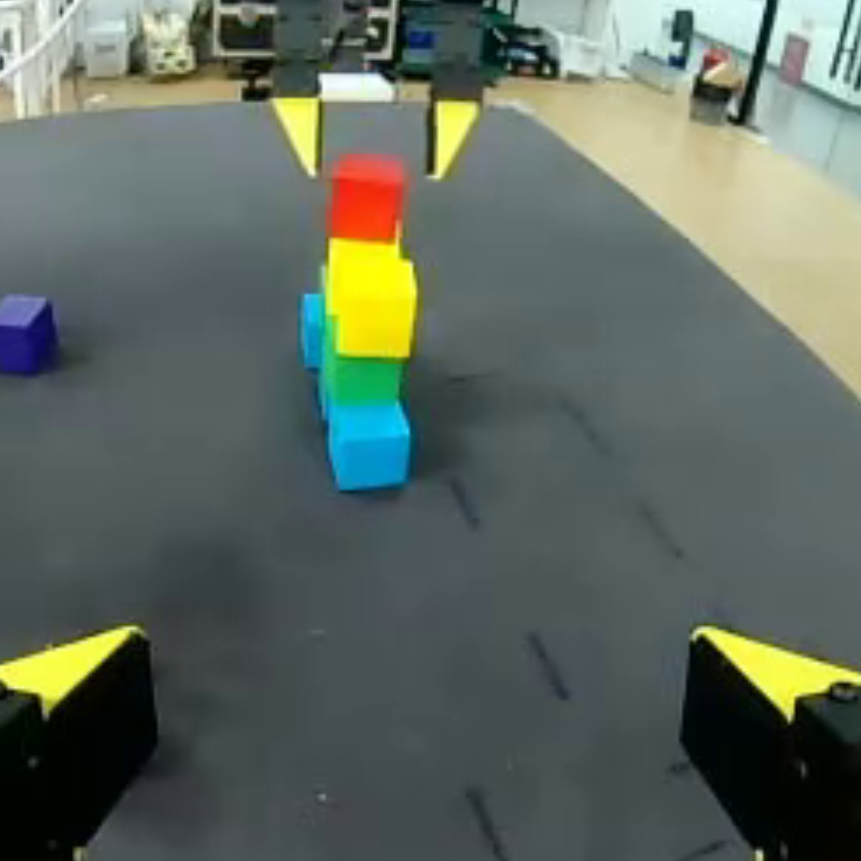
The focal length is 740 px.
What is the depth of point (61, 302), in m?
0.410
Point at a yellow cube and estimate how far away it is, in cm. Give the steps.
Pixel: (372, 285)
Endpoints: (371, 246), (371, 358)
Size in pixels = 358 - 246 = 112 px
Real size ≈ 4.8 cm
Depth = focal length × real size / size in pixels = 740 × 4.8 / 112 = 31.7 cm
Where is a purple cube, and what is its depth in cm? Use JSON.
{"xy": [22, 327], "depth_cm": 33.7}
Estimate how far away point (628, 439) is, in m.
0.373
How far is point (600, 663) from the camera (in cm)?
26.1
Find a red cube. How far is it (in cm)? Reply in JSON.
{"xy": [365, 180], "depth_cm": 30.6}
